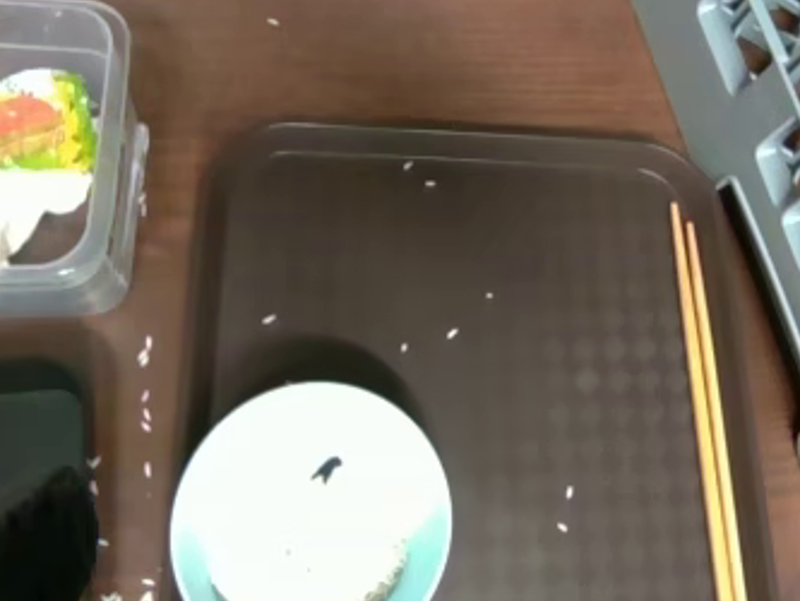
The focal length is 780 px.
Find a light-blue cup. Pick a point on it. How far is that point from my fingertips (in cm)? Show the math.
Where the fingertips would meet: at (459, 503), depth ≈ 9.5 cm
Light-blue cup: at (313, 402), depth ≈ 36.6 cm
Ahead = object depth − fingertip depth = 36.6 − 9.5 = 27.1 cm
Right of the fingertips ≈ -7.1 cm
Down from the fingertips ≈ 4.9 cm
Distance = √(ahead² + right² + down²) = √(27.1² + (-7.1)² + 4.9²) = 28.4 cm
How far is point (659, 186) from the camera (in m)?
0.479
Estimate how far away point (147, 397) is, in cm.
38.7
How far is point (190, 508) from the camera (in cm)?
33.8
